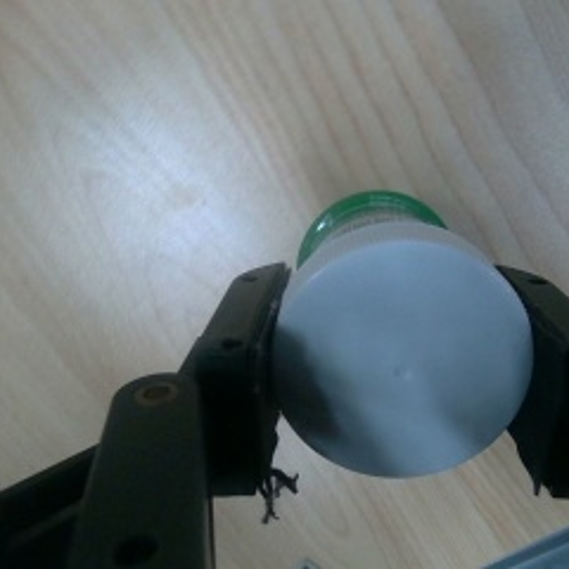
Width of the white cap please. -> roughly 1.6 inches
